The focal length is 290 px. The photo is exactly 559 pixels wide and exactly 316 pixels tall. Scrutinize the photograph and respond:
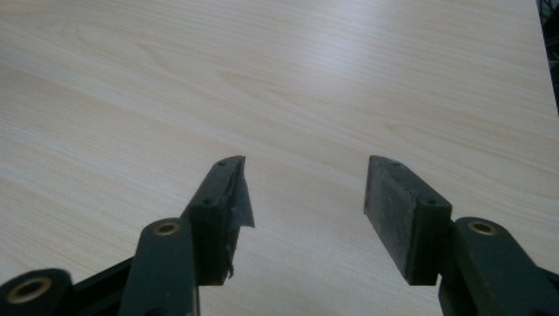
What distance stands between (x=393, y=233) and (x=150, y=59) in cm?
24.7

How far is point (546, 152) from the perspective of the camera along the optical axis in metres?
0.202

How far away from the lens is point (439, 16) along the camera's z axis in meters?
0.284

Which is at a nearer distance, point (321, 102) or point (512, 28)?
point (321, 102)

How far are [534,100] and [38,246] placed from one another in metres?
0.364

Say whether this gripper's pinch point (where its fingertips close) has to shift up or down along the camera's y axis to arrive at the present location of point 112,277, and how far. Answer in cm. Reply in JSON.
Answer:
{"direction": "down", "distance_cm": 2.0}

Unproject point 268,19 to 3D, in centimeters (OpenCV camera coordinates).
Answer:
(-1.0, -13.5, 27.9)

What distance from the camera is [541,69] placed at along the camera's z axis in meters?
0.245

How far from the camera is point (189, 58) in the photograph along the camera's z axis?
0.251 m

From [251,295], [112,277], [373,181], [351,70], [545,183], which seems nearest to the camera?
[112,277]

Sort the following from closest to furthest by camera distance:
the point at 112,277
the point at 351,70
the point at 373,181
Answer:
the point at 112,277 → the point at 373,181 → the point at 351,70

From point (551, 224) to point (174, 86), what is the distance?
10.98 inches

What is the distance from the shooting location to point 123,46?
25.8 centimetres

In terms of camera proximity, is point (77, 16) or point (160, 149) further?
point (77, 16)

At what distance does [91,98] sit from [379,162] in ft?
0.759

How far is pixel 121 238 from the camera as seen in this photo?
0.556 feet

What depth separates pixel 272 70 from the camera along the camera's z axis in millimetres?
245

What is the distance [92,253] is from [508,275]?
0.192 metres

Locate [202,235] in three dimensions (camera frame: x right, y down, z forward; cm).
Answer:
(-1.9, 2.0, 7.2)

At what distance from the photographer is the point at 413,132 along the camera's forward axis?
0.212m

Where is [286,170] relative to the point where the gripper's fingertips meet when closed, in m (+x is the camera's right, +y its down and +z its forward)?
(-0.004, 0.002, 0.082)

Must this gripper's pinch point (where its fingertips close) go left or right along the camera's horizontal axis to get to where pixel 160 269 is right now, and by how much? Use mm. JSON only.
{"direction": "left", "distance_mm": 32}

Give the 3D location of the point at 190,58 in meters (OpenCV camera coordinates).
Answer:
(-0.078, -0.087, 0.251)

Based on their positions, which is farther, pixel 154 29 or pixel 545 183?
pixel 154 29

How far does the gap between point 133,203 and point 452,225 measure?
6.95 inches

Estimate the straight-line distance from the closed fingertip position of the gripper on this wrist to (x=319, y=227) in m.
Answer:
0.074

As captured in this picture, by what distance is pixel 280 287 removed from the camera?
0.157 m
